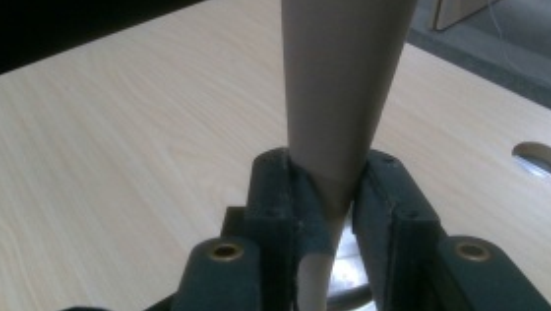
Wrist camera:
<question>What distance is the spot at (119,22) from the camera at? Report lengths in cm. Just the number.</question>
<answer>78</answer>
<question>Tell me if the spot at (124,296) is beyond 17cm from the camera. Yes or no?</question>
<answer>yes</answer>
<question>Does the gap between the lens and the spot at (492,75) exceed 140cm? Yes or no?</question>
<answer>yes</answer>
<question>is the spot at (162,227) more distant from the lens than the spot at (258,93)
Yes or no?</question>
<answer>no</answer>
<question>What's the z-distance of the spot at (122,170) from the camera? Report lengths in cm. Just the number.</question>
<answer>44</answer>
<question>Range to the spot at (500,262)? Report lengths in cm. Just the number.</question>
<answer>7</answer>
<question>Straight-line distance, the spot at (492,75) to the spot at (122,170)? Report lengths in cm. Just the number.</question>
<answer>172</answer>
